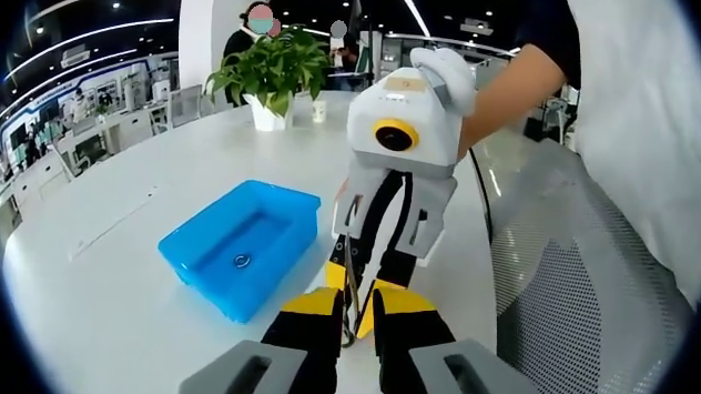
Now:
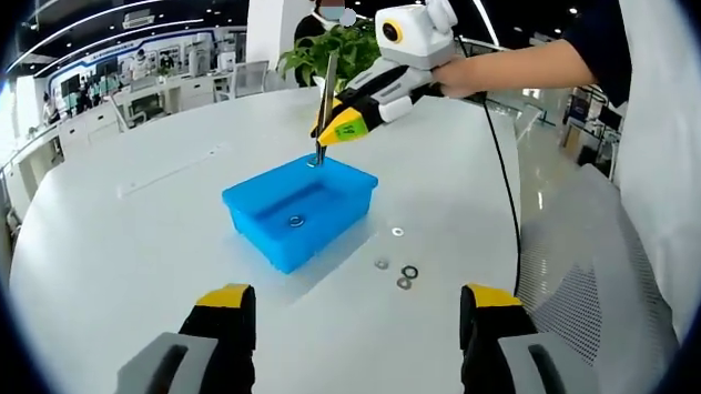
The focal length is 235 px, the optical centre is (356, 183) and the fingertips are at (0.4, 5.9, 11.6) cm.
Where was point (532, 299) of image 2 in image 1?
[511, 286]
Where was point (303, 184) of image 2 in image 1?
[242, 217]
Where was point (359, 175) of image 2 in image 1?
[301, 197]
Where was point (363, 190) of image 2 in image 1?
[307, 213]
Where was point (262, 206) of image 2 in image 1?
[202, 252]
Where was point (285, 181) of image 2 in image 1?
[223, 217]
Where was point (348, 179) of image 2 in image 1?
[290, 203]
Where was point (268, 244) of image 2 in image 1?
[217, 293]
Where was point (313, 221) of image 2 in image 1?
[260, 257]
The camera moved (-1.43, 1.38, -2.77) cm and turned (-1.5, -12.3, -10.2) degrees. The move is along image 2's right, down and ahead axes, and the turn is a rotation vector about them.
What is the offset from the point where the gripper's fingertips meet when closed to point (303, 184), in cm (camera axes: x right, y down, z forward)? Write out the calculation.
Match in image 1: (242, 217)
Lens distortion: small
Corrected for the turn = (242, 217) rotated by (1.5, 12.3, 10.2) degrees = (296, 194)
Parallax in y = 194 - 184 = 10 px
Pixels from centre = 194 - 183 = 11 px
Depth = (focal length · move down - pixels from centre · move ahead) / parallax = (235 · 1.38 - 11 · (-2.77)) / 10 = (324.3 - (-30.47)) / 10 = 354.77 / 10 = 35.5 cm
Right of the camera ≈ -8.1 cm
Down from the camera ≈ 0.3 cm
From the fingertips = (right, down, depth) - fingertips = (-8.1, 0.3, 35.5) - (0.4, 5.9, 11.6) = (-8.5, -5.6, 23.9) cm
Is that point where the fingertips would close? no
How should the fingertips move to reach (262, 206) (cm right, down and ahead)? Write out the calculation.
Match in image 1: (202, 252)
Lens distortion: too large to triangulate
Estimated depth ≈ 30.0 cm
Right of the camera ≈ -12.8 cm
Down from the camera ≈ 3.3 cm
From the fingertips = (right, down, depth) - fingertips = (-12.8, 3.3, 30.0) - (0.4, 5.9, 11.6) = (-13.2, -2.6, 18.4) cm
Is that point where the fingertips would close? no
